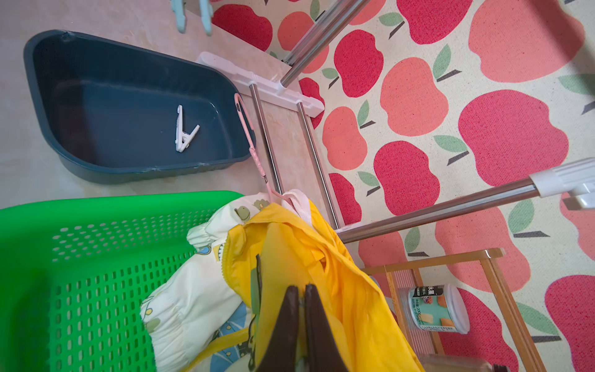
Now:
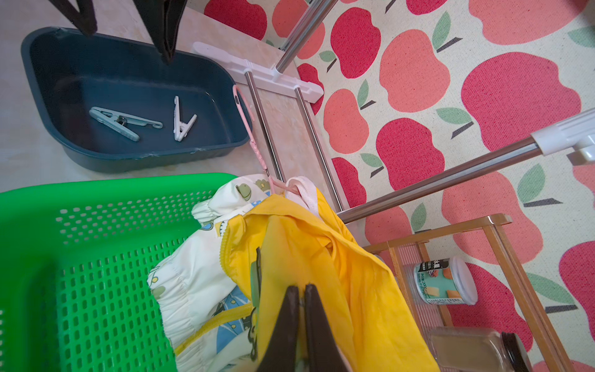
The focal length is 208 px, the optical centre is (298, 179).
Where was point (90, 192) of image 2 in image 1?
[90, 211]
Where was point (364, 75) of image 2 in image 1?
[366, 95]
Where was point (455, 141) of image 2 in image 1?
[451, 168]
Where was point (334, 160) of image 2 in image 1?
[331, 175]
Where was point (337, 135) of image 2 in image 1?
[335, 151]
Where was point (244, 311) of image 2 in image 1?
[241, 336]
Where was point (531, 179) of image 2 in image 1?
[521, 211]
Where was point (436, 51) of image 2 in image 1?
[436, 80]
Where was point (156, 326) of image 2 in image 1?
[146, 353]
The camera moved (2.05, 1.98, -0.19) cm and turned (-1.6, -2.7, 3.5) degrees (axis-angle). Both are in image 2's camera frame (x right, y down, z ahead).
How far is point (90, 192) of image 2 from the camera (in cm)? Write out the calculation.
In image 1: (90, 211)
Lens distortion: small
Corrected for the turn = (90, 211) rotated by (1.6, 2.7, -3.5) degrees = (112, 216)
Parallax in y = 216 - 192 = 24 px
Pixels from centre = 216 - 179 = 37 px
Depth = (focal length * move down - pixels from centre * move ahead) / parallax = (208 * 1.98 - 37 * (-0.19)) / 24 = (411.84 - (-7.03)) / 24 = 418.87 / 24 = 17.5 cm
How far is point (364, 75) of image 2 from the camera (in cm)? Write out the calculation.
In image 1: (366, 95)
Lens distortion: small, but non-square pixels can throw off triangulation
Depth by eye ~ 58.1 cm
